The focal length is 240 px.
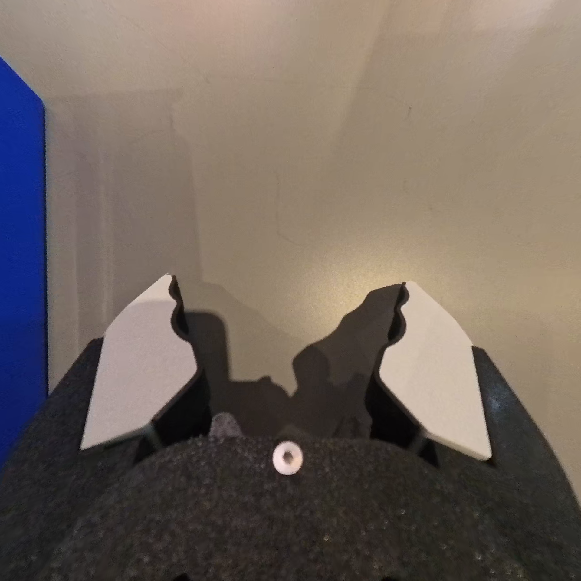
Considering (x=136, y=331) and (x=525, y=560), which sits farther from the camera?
(x=136, y=331)

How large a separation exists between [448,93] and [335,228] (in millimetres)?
115

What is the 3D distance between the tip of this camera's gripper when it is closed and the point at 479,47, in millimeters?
193

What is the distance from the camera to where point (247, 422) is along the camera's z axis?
128 mm

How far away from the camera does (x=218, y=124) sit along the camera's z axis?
149mm

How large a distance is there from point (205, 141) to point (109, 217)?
0.238ft

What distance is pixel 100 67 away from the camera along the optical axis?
6.02 inches

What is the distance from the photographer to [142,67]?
0.153m

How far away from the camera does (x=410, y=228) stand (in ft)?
0.468

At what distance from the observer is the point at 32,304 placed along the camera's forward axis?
12.5 centimetres

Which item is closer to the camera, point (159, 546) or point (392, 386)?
point (159, 546)

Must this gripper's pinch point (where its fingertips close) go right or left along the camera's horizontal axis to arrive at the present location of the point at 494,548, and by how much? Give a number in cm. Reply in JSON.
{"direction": "right", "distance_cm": 3.4}

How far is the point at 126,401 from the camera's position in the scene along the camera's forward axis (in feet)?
0.205

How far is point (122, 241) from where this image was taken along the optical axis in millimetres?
140

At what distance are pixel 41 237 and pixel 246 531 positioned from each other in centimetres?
17.6

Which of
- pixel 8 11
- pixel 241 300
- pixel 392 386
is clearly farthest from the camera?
pixel 8 11

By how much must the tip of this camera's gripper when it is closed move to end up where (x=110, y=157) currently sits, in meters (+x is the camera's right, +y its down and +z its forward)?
(-0.107, -0.070, 0.002)

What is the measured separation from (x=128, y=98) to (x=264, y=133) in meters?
0.087

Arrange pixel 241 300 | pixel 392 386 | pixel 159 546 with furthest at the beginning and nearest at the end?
1. pixel 241 300
2. pixel 392 386
3. pixel 159 546

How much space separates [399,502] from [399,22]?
0.248 meters

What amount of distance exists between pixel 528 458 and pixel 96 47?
0.278 metres

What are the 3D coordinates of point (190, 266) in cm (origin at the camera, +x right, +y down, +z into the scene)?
(-5.7, -1.3, 13.8)

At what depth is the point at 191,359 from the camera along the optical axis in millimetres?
74

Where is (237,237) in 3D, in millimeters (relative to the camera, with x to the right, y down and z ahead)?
(-30, -31, 141)

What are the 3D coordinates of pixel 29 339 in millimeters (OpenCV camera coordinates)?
(-130, 25, 122)

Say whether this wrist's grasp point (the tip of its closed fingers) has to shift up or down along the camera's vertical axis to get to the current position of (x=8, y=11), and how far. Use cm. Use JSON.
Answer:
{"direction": "up", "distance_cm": 17.0}

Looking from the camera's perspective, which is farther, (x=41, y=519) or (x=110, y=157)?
(x=110, y=157)
